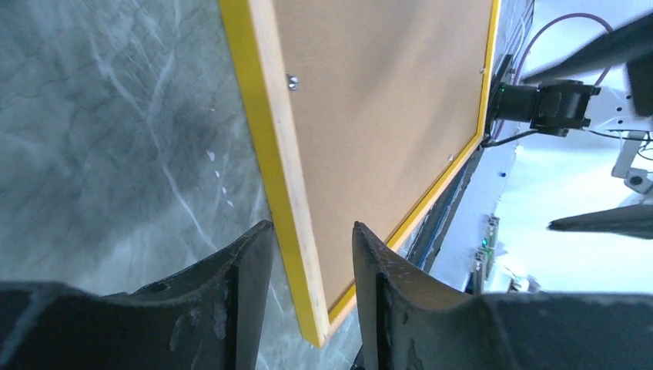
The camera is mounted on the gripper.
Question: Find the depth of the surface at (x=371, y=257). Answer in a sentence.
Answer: The distance from the camera to the surface at (x=371, y=257) is 3.9 inches.

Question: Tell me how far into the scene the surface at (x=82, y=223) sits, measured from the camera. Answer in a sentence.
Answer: The distance from the camera to the surface at (x=82, y=223) is 5.0 inches.

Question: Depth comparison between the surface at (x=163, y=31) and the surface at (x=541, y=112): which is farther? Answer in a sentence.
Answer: Of the pair the surface at (x=163, y=31) and the surface at (x=541, y=112), the one farther out is the surface at (x=541, y=112).

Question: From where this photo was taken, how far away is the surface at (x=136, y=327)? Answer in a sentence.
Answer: The range from the camera to the surface at (x=136, y=327) is 1.8 inches.

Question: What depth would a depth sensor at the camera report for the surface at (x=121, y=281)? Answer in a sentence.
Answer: Along the camera's viewing axis, the surface at (x=121, y=281) is 5.7 inches out.

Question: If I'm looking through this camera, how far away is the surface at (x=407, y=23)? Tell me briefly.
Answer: The surface at (x=407, y=23) sits 10.7 inches from the camera.

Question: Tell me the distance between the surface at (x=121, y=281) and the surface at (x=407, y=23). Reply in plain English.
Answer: Straight-line distance, the surface at (x=121, y=281) to the surface at (x=407, y=23): 10.6 inches.

